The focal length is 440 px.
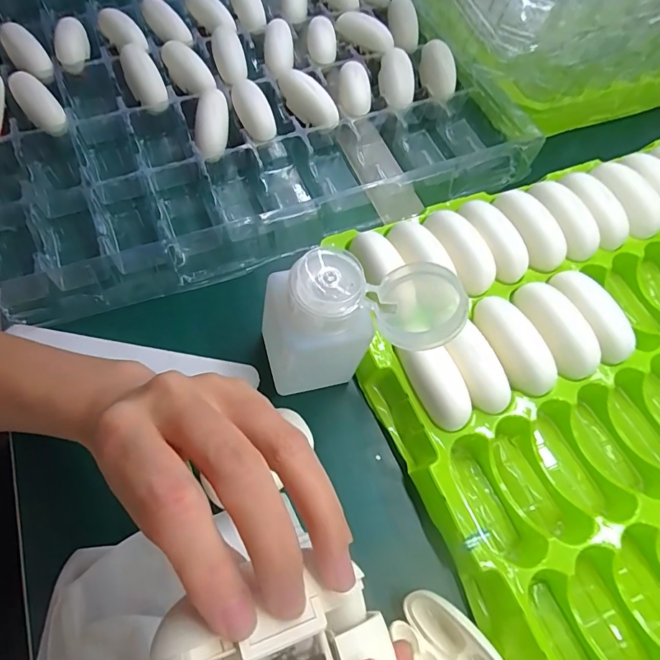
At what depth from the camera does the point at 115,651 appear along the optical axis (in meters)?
0.218

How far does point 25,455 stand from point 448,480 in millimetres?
245

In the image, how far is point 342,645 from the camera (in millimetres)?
129

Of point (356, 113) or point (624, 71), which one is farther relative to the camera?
point (624, 71)

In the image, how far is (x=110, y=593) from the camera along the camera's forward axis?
0.742 ft

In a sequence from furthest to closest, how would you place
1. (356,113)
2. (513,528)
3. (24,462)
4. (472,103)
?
1. (472,103)
2. (356,113)
3. (513,528)
4. (24,462)

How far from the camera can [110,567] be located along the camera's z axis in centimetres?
23.0

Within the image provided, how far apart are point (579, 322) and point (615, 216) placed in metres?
0.104

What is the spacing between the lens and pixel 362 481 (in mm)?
285

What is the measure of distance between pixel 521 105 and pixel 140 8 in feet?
1.192

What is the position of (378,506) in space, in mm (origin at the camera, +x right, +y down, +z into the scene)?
(28, 108, 277)

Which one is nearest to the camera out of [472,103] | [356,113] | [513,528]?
[513,528]

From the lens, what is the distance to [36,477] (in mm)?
246

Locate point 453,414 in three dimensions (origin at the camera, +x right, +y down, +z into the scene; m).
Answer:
(0.070, 0.049, 0.269)

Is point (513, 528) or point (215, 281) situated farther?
point (215, 281)

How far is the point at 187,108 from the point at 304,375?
0.260 m

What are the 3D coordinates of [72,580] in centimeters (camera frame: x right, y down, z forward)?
(-14.0, 13.6, 22.7)

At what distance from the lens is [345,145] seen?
0.390 metres

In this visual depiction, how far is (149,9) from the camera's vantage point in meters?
0.397

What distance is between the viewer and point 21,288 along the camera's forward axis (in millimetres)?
276

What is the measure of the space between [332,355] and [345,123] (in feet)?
0.734

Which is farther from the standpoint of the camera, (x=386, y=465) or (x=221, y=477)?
(x=386, y=465)

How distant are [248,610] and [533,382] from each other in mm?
229
